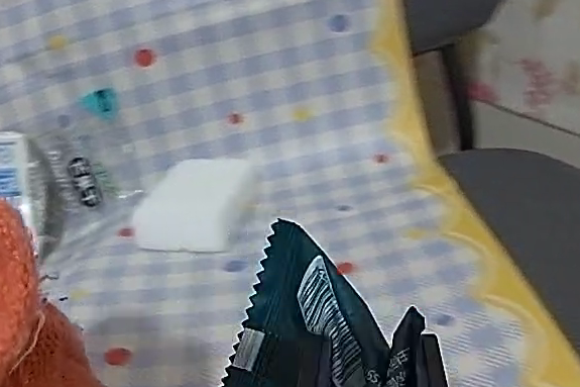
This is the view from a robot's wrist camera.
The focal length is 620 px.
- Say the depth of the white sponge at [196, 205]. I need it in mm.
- Close to 425mm.
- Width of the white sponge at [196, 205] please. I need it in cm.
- Close to 8.0cm.
